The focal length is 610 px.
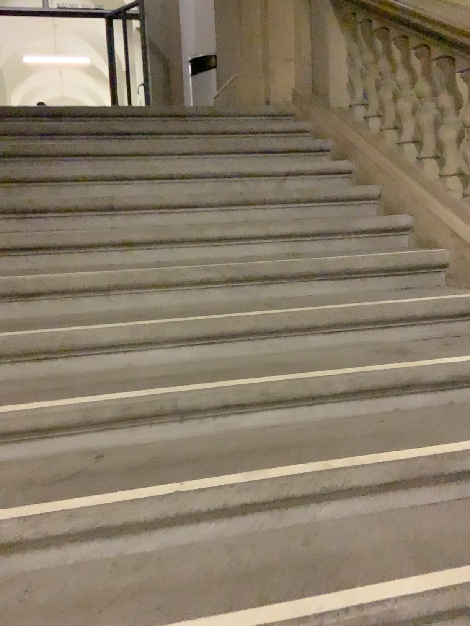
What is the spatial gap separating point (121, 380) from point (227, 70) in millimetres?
3210

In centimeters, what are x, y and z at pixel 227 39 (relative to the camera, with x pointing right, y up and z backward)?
(-6, 201, -444)

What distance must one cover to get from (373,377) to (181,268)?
931 mm

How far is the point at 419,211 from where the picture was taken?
2860mm

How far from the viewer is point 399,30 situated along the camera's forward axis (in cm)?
310

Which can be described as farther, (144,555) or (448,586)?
(144,555)

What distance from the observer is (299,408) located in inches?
75.0

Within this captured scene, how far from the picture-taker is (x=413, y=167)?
311cm

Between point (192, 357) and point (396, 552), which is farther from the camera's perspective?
point (192, 357)

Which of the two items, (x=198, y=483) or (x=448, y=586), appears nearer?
(x=448, y=586)

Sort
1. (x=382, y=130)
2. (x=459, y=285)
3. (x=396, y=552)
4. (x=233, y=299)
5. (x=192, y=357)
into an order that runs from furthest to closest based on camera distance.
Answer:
(x=382, y=130) > (x=459, y=285) > (x=233, y=299) > (x=192, y=357) > (x=396, y=552)

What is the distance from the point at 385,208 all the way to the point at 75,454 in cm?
208

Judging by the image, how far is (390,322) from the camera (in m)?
2.35

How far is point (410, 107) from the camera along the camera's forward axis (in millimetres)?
3130

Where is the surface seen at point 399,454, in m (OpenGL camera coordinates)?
(0.44, -0.38, -1.64)

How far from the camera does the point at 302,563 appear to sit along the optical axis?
1438 millimetres

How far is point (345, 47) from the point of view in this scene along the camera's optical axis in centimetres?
375

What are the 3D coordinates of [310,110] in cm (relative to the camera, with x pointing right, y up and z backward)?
(50, 133, -401)

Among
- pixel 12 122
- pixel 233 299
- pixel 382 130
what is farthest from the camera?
pixel 12 122

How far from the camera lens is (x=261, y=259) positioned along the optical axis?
8.57ft

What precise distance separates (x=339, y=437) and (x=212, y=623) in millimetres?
719

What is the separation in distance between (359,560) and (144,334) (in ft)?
3.45

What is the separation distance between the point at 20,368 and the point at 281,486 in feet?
3.05
